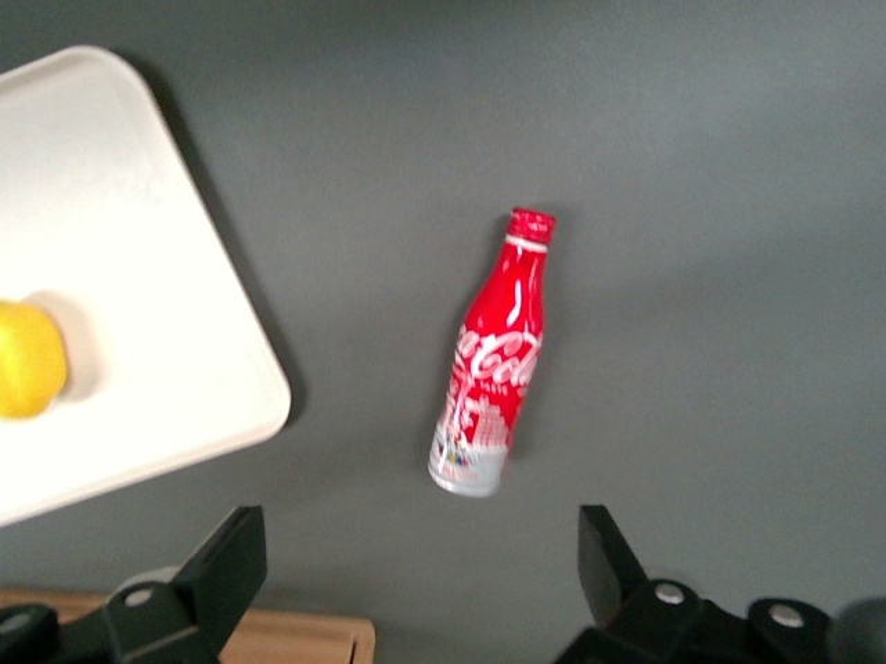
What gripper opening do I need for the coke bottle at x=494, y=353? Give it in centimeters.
5.1 cm.

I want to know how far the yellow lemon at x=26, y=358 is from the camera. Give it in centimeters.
33.7 cm.

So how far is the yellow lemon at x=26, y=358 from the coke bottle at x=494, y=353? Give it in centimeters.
29.7 cm.

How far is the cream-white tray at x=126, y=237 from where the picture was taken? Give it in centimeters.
34.7 cm.

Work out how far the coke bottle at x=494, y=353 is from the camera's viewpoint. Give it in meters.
0.318 m.

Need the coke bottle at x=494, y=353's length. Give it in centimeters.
18.7 cm.

